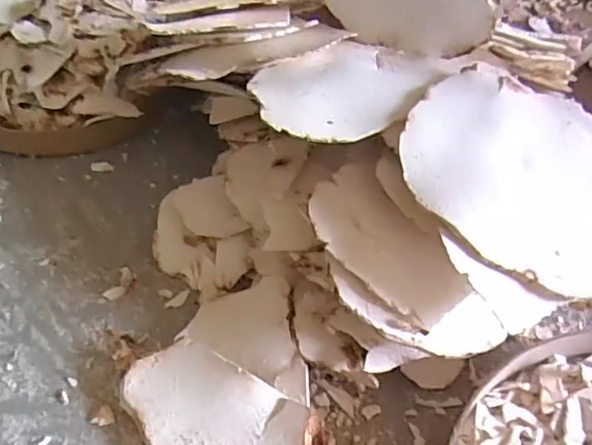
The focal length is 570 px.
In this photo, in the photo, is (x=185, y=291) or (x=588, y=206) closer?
(x=588, y=206)

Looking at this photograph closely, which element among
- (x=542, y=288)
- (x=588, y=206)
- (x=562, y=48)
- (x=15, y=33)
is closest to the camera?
(x=542, y=288)

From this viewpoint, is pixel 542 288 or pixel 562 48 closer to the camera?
pixel 542 288

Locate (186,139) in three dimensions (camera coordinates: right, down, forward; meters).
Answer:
(-0.124, -0.094, 0.641)

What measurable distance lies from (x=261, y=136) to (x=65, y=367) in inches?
10.46

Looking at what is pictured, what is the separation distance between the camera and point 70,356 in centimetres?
46.4

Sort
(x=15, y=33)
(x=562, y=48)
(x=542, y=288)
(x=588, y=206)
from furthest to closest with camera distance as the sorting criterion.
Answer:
(x=15, y=33) → (x=562, y=48) → (x=588, y=206) → (x=542, y=288)

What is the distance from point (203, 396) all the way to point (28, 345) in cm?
16.3

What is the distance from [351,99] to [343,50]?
86 millimetres

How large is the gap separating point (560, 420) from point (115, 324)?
35.4cm

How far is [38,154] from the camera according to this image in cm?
61.7

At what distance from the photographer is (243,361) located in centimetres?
43.6

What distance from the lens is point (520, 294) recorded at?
35.7cm

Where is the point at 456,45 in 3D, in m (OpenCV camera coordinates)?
(0.139, -0.153, 0.490)

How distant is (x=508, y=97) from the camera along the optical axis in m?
0.440

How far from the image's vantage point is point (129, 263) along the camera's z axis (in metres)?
0.529

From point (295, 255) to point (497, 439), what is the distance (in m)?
0.197

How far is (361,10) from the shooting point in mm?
514

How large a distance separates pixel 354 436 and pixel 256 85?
0.279 m

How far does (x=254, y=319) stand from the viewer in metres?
0.459

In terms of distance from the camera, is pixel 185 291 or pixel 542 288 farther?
pixel 185 291

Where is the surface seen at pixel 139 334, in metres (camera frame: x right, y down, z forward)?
(-0.132, 0.094, 0.478)

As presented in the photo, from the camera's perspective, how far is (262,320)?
1.501 ft
